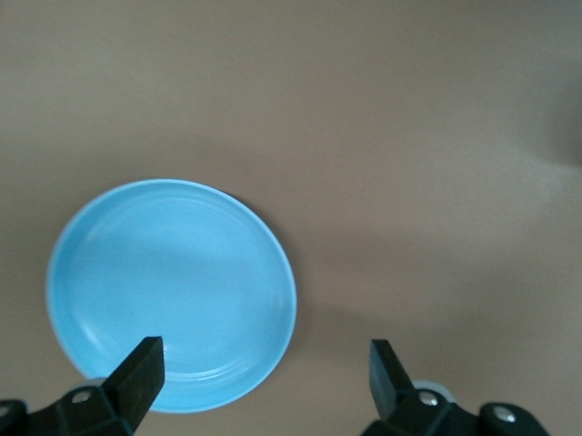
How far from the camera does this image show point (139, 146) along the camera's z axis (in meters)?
0.285

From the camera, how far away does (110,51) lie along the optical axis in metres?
0.273

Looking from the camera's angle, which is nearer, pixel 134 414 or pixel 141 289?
pixel 134 414

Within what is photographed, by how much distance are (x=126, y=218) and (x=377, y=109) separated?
0.728ft

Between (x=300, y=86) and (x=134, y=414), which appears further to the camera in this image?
(x=300, y=86)

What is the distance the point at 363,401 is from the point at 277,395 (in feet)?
0.259

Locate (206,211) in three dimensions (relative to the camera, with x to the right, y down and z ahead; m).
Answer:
(-0.070, -0.007, 0.287)

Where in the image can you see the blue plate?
(172, 291)

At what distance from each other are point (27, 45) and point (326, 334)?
338mm

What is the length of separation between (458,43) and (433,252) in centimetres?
16.8

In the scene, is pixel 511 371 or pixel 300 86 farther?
pixel 511 371

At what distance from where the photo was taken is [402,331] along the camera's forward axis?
310 millimetres

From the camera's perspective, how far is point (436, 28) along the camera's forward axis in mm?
269

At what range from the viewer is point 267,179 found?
0.947 feet

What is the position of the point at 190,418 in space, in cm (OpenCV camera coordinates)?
(-9.6, 18.6, 32.6)

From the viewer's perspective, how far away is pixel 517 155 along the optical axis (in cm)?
28.5

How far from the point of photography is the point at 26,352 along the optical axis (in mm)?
316

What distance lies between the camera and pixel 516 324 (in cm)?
30.8
